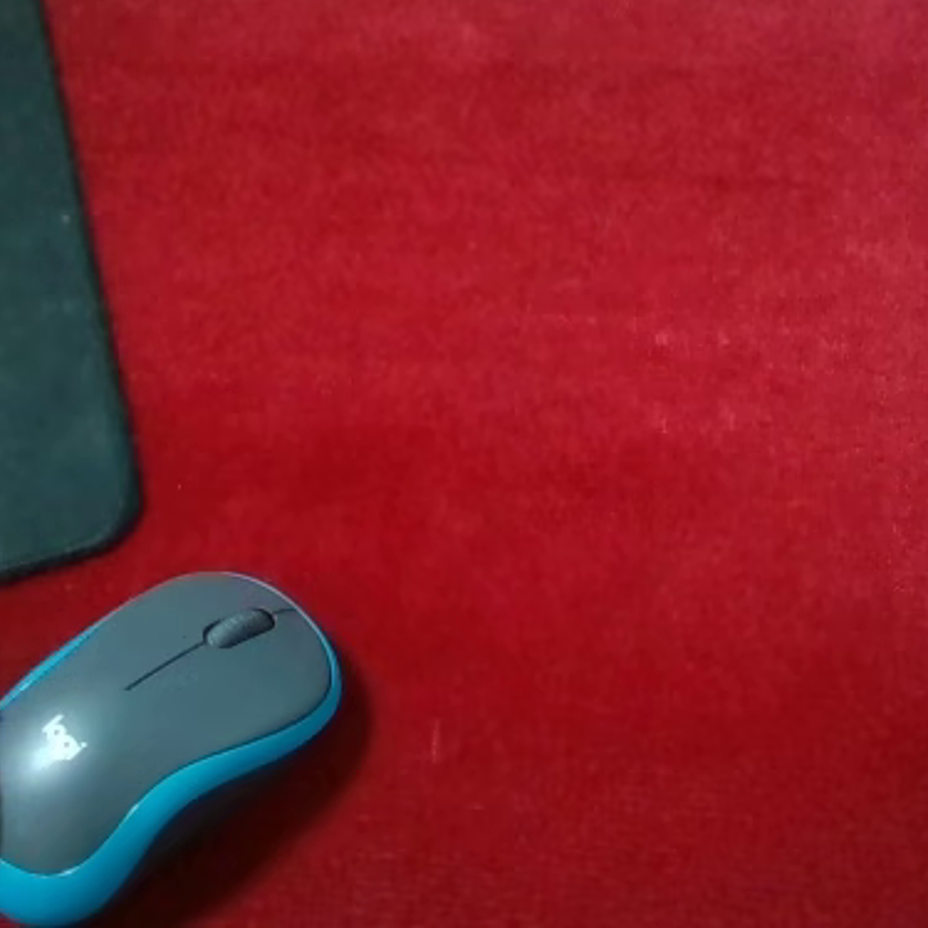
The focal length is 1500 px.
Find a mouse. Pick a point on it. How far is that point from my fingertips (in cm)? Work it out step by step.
Where the fingertips would meet: pixel (550, 710), depth ≈ 12.0 cm
Mouse: pixel (204, 681), depth ≈ 35.7 cm
Ahead = object depth − fingertip depth = 35.7 − 12.0 = 23.7 cm
Right of the fingertips ≈ -7.7 cm
Down from the fingertips ≈ 5.2 cm
Distance = √(ahead² + right² + down²) = √(23.7² + (-7.7)² + 5.2²) = 25.5 cm
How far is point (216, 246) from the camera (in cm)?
48.8
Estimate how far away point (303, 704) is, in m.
0.364
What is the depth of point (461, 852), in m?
0.362
